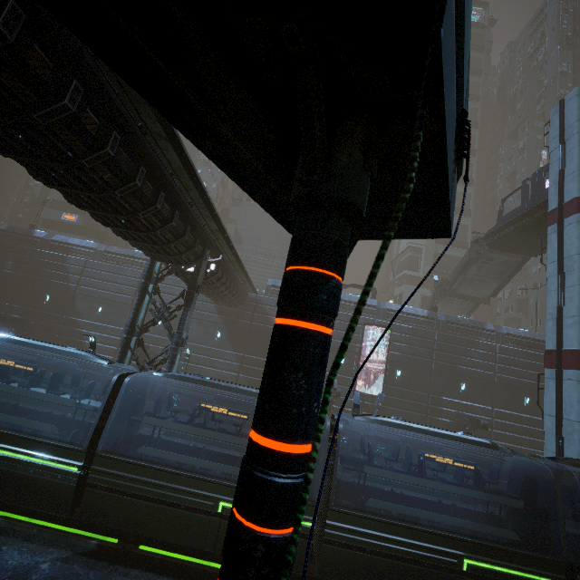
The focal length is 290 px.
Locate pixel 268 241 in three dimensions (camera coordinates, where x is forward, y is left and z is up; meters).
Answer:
(42.22, 3.10, 7.06)

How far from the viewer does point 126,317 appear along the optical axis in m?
28.8

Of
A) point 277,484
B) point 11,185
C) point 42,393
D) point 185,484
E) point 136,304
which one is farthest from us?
point 11,185

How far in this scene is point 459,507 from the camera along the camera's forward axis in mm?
12172

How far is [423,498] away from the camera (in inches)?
482

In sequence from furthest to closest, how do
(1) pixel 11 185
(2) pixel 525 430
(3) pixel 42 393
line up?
(1) pixel 11 185 > (2) pixel 525 430 > (3) pixel 42 393

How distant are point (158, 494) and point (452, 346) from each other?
90.0 ft

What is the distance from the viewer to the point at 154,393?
14.5 metres

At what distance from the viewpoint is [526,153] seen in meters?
51.8

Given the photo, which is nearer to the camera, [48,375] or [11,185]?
[48,375]

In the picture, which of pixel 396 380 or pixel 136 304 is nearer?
pixel 136 304

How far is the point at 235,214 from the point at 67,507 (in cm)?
4133

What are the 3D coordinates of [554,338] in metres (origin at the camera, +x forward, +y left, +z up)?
(16.67, -15.19, -2.79)

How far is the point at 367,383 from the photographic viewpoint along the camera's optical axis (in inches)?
1081

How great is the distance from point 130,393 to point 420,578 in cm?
1202

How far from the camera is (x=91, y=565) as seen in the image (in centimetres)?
953

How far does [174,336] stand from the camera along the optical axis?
49.3 ft

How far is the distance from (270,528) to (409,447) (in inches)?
522

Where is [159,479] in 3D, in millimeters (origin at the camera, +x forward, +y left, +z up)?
(10031, 4498, -6567)

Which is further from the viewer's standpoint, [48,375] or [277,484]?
[48,375]

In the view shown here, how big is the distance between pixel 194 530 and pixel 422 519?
29.9ft

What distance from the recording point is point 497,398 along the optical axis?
27.5 metres

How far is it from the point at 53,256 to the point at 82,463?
27877mm
